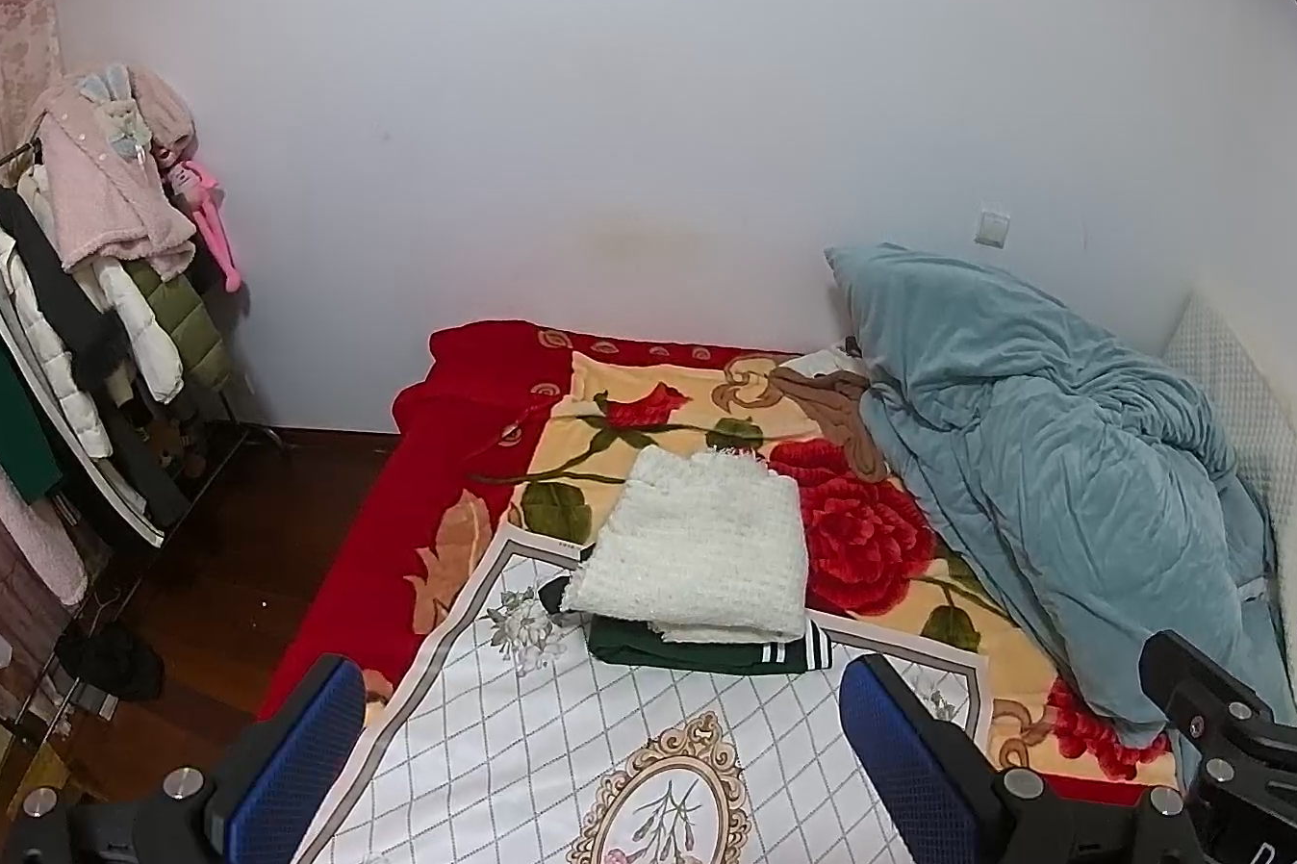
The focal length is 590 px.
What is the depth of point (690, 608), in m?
0.66
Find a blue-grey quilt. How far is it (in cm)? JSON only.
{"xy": [1055, 487], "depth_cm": 61.1}
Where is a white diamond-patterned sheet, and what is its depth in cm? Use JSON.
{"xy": [595, 844], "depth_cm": 55.4}
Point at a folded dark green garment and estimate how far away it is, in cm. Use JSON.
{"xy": [692, 652], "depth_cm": 71.1}
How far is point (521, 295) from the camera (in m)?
1.28
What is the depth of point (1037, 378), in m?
0.70
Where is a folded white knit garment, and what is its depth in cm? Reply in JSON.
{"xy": [699, 551], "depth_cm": 69.5}
